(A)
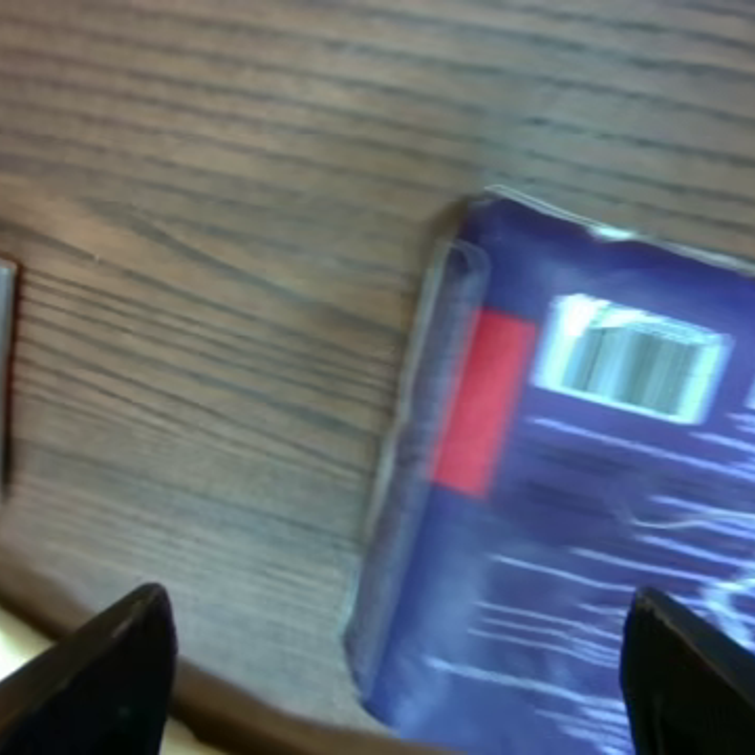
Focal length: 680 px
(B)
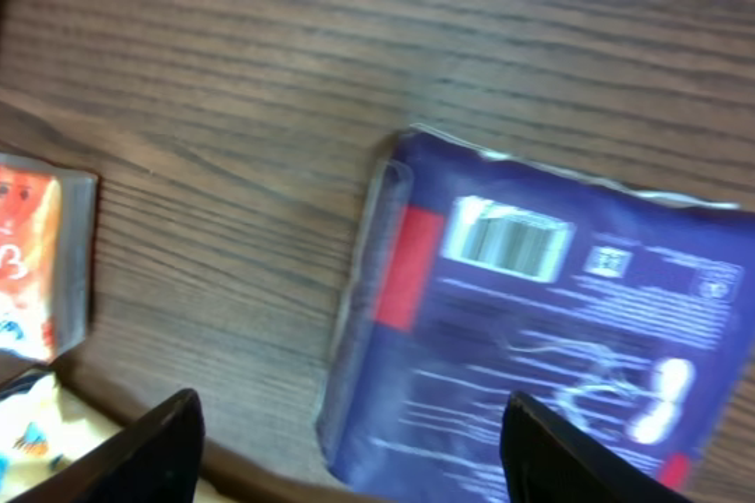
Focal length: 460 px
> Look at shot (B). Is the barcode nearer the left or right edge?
right
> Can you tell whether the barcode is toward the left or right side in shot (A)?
right
